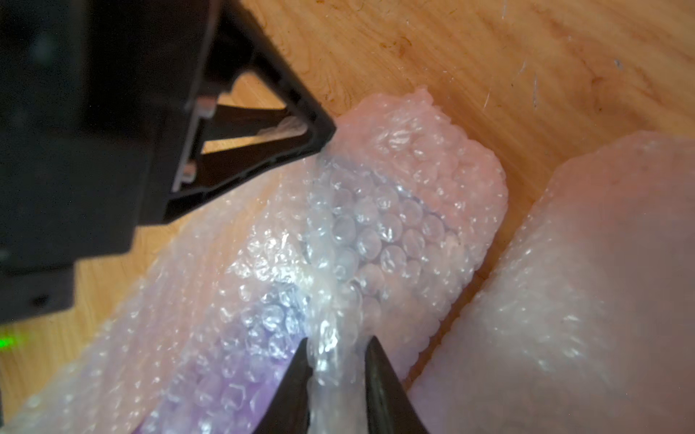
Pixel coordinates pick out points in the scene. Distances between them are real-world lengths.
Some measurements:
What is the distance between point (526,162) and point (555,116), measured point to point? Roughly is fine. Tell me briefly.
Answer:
Straight line: 0.05 m.
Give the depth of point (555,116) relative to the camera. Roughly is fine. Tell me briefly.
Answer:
Close to 0.20 m.
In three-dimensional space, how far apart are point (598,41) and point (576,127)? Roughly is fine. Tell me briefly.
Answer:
Estimated: 0.08 m.
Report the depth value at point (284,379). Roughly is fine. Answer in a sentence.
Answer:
It's roughly 0.07 m from the lens.
